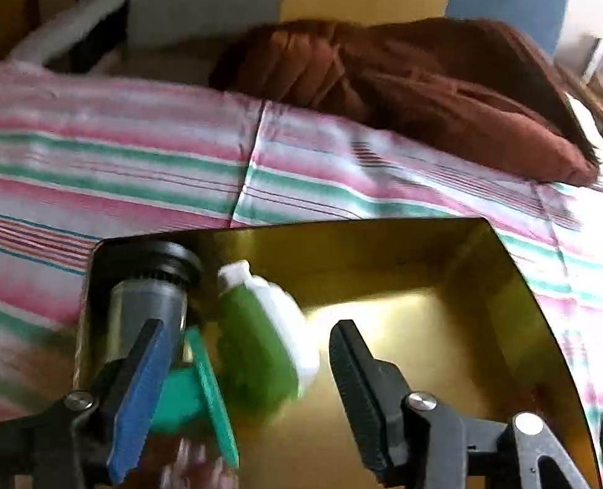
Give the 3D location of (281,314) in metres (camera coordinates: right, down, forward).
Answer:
(-0.009, 0.034, 0.183)

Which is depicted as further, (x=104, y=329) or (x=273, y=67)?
(x=273, y=67)

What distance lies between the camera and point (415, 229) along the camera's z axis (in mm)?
260

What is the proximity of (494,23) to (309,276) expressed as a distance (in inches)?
22.07

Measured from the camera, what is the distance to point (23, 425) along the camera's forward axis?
61 millimetres

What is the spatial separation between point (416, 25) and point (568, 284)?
478 mm

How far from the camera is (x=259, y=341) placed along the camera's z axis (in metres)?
0.176

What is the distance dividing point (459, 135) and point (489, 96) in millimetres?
89

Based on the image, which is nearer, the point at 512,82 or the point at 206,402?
the point at 206,402

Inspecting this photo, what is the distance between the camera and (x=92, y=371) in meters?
0.162

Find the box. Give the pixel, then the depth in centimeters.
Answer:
(514, 310), 24.3 centimeters

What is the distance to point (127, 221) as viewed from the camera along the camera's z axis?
26.6 centimetres

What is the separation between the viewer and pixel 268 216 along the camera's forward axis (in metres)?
0.297

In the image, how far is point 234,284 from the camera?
198mm

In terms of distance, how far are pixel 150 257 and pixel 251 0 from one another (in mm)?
776

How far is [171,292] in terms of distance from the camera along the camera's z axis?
0.620 ft

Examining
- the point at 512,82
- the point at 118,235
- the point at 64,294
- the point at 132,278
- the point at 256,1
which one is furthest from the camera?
the point at 256,1

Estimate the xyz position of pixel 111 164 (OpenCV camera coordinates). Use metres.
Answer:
(-0.163, -0.069, 0.296)
